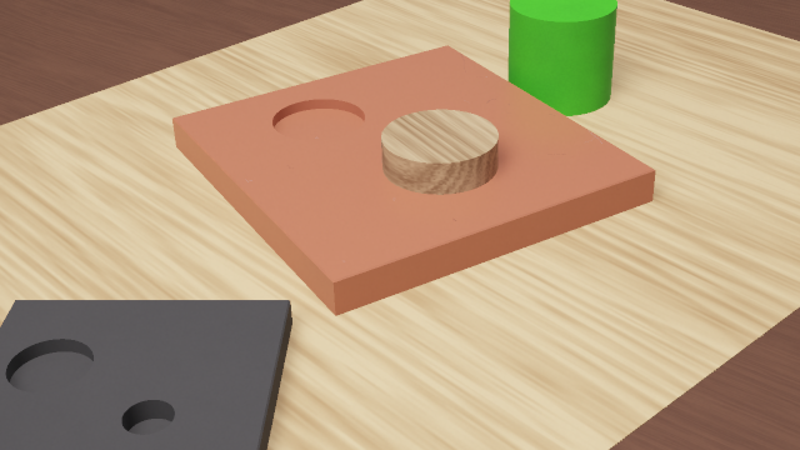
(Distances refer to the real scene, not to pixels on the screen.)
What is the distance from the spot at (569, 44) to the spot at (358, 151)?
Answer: 9.7 cm
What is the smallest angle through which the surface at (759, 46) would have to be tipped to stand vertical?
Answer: 90 deg
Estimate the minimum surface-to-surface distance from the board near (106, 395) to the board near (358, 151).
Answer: 1.3 cm
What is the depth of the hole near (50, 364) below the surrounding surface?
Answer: 0.5 cm
